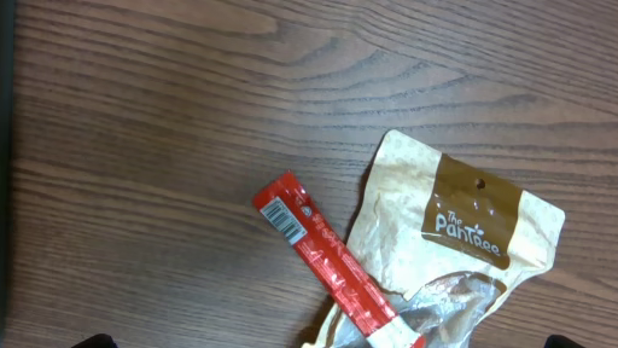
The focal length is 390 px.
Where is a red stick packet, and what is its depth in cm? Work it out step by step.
Location: (283, 203)
Edges: (325, 284), (355, 260)
Span in pixels = sqrt((355 - 325)**2 + (284 - 260)**2) = 38 px
Real span ~ 2.7 cm
Distance from the camera = focal length * real span / span in pixels = 390 * 2.7 / 38 = 27.7 cm
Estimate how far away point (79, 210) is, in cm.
26.2
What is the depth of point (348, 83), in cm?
26.2
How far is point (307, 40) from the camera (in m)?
0.253
